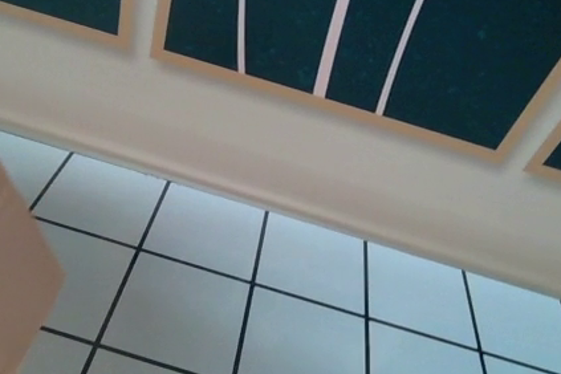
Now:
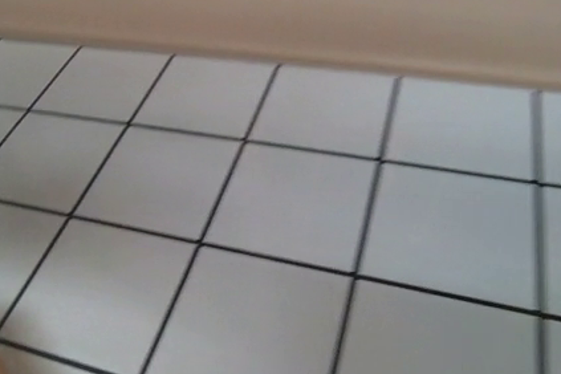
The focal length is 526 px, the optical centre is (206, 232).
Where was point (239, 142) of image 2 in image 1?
[134, 249]
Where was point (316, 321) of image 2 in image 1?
out of view
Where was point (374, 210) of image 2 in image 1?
[248, 326]
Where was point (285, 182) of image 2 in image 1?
[175, 292]
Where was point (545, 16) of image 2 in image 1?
[376, 186]
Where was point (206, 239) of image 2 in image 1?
[102, 340]
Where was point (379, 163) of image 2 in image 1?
[252, 285]
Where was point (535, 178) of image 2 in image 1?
[365, 312]
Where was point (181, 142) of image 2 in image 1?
[79, 240]
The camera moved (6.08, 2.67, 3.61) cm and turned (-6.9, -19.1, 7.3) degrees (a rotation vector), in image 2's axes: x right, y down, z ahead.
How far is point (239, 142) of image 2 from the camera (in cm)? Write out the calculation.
Match in image 1: (134, 249)
Lens distortion: small
With the camera's turn undone = (134, 249) rotated by (6.9, 19.1, -7.3) degrees = (310, 183)
Disparity in x = 310 − 239 = 71 px
Pixels from centre = 310 − 206 = 104 px
Depth = (focal length × move right − pixels from centre × move ahead) ÷ disparity = (526 × 6.08 − 104 × 3.61) ÷ 71 = (3198.08 − 375.44) ÷ 71 = 2822.64 ÷ 71 = 39.8 cm
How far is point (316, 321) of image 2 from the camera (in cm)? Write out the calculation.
Match in image 1: out of view, so can't triangulate
Estimated depth ≈ 29.8 cm
